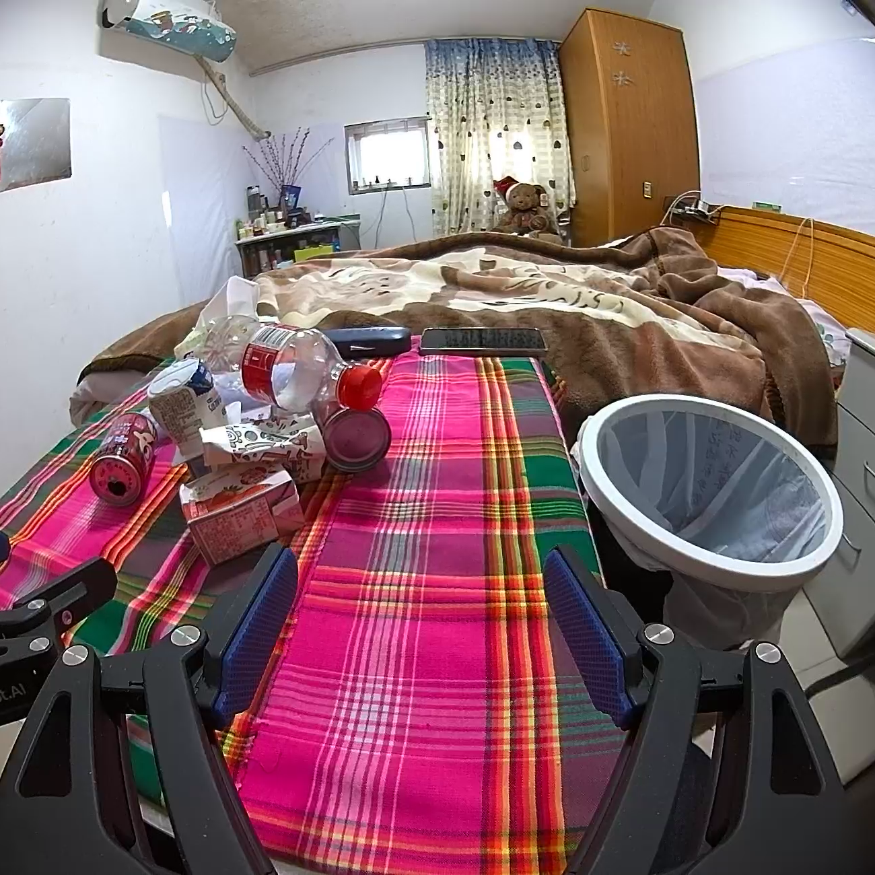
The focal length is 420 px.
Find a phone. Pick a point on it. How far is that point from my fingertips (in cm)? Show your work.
Where the fingertips would meet: at (418, 561), depth: about 12.9 cm
Phone: at (439, 341), depth: about 51.0 cm
Forward = object depth - fingertip depth = 51.0 - 12.9 = 38.1 cm
Right of the fingertips: about 2.9 cm
Down from the fingertips: about -16.8 cm
Distance = sqrt(forward^2 + right^2 + down^2) = sqrt(38.1^2 + 2.9^2 + (-16.8)^2) = 41.7 cm
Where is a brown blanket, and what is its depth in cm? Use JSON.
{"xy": [645, 314], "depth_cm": 69.9}
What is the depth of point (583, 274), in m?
1.21
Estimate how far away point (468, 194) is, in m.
2.30
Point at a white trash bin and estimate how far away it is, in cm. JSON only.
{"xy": [701, 490], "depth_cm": 37.2}
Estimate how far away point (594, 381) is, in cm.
65.4
